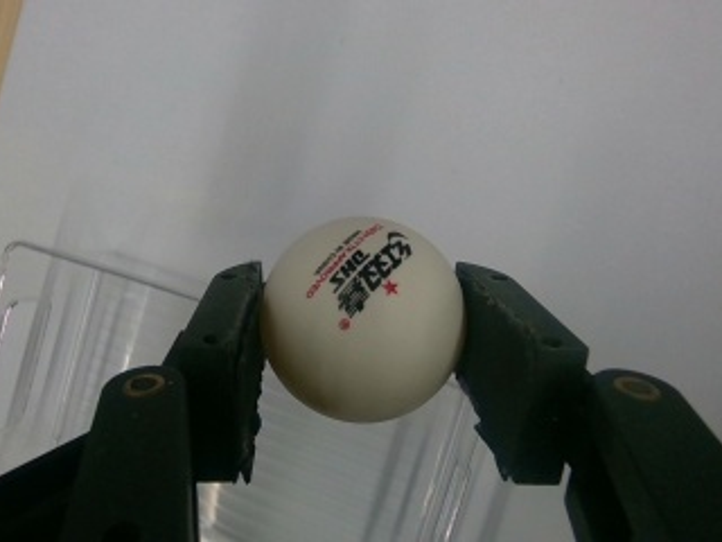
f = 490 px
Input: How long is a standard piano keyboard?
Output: A full 88-key piano keyboard is about 1.2 metres long.
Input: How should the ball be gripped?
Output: Gently, so it doesn't dent.
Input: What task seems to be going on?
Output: Picking up or placing an object.
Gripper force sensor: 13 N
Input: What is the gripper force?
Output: 13 N.
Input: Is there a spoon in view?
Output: No, there is no spoon in view.
Input: what depth is the spot at column 206, row 156 at
Use centimetres. A rough figure will do. Spell it out.
Output: thirty-one centimetres
